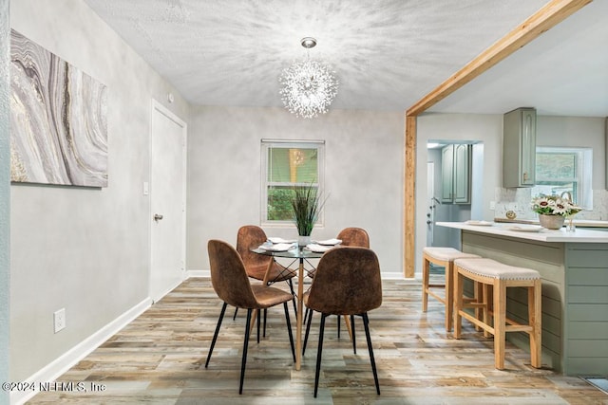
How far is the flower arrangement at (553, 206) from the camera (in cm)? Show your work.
Opposite edges: (531, 204), (582, 209)
True size: about 35.9 cm
Size in pixels = sqrt((582 - 531)^2 + (209 - 204)^2) = 51 px
Focal length: about 300 px
Depth = focal length * true size / size in pixels = 300 * 35.9 / 51 = 211.2 cm
